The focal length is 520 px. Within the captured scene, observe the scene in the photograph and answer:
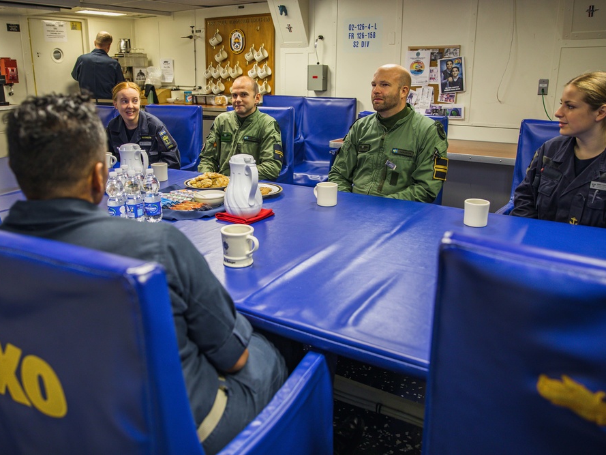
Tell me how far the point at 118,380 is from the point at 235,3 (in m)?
5.84

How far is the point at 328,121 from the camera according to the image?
14.8 feet

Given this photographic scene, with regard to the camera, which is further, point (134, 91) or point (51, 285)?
point (134, 91)

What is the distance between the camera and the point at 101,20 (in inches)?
273

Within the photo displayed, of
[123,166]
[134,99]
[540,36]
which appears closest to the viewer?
[123,166]

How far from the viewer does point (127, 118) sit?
3.24 metres

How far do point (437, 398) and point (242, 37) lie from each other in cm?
580

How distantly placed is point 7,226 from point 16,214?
36mm

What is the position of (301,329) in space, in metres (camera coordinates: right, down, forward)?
(0.00, 0.23, 1.17)

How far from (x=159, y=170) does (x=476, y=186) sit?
2276 mm

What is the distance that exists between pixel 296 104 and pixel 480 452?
4160 mm

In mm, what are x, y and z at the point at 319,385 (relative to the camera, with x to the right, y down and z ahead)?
(37, 360, 1182)

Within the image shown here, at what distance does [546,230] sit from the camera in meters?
1.80

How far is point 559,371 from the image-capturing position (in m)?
0.68

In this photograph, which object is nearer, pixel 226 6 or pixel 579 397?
pixel 579 397

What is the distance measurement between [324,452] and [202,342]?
0.48 metres

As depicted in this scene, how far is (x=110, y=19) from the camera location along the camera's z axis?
6946 mm

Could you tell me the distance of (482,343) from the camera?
73 cm

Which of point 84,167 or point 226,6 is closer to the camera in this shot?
point 84,167

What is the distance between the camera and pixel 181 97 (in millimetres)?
6522

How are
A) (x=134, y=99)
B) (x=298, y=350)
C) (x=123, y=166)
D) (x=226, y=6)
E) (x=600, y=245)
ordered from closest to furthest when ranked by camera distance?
(x=298, y=350) → (x=600, y=245) → (x=123, y=166) → (x=134, y=99) → (x=226, y=6)

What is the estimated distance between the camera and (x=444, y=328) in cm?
77

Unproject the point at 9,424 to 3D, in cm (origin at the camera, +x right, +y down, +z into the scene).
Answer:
(-50, 34, 88)
